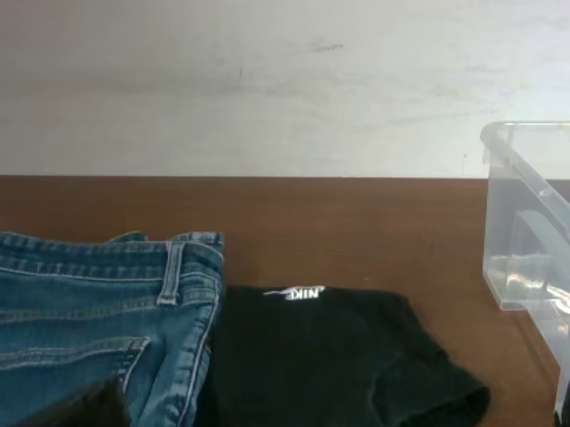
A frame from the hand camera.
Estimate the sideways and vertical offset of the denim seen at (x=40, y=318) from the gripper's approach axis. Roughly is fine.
0.22 meters to the left, 0.12 meters down.
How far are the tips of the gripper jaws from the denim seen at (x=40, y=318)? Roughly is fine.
~0.31 meters.
